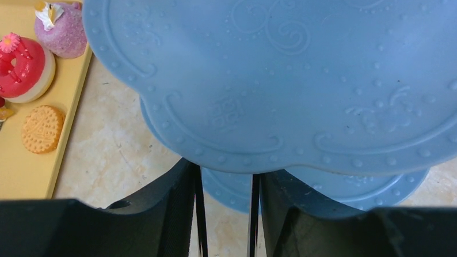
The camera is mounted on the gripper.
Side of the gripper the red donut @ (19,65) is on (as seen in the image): left
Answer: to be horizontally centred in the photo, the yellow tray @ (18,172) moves right.
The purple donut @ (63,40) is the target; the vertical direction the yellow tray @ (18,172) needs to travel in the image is up.
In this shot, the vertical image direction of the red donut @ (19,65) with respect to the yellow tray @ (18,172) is up.
